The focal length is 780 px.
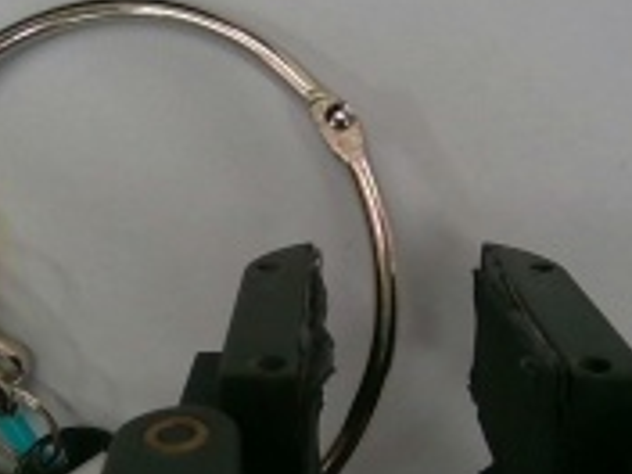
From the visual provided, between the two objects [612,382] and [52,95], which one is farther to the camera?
[52,95]

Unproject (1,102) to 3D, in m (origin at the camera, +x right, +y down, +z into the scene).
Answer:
(-0.051, -0.022, 0.129)

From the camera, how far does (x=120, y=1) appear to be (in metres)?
0.121

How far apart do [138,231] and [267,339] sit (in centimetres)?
5.7

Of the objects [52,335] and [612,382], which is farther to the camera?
[52,335]

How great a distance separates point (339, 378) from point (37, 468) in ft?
0.173

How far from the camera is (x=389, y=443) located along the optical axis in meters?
0.126

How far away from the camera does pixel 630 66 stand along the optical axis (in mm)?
111

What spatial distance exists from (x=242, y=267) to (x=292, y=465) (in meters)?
0.055

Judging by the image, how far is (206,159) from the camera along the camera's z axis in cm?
12.5

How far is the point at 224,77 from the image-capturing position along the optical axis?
122mm

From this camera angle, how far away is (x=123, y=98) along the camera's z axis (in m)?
0.126

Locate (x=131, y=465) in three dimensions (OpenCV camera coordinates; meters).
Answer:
(-0.016, 0.019, 0.066)

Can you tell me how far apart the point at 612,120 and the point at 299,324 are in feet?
0.198

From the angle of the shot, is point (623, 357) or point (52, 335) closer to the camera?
point (623, 357)

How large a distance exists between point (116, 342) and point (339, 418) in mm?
40

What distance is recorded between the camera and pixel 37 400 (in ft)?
0.430

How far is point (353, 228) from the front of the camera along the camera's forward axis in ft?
0.400

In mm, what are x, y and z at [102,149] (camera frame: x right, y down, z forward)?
(-35, -14, 127)

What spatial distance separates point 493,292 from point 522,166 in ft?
0.110

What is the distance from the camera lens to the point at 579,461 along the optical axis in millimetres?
71
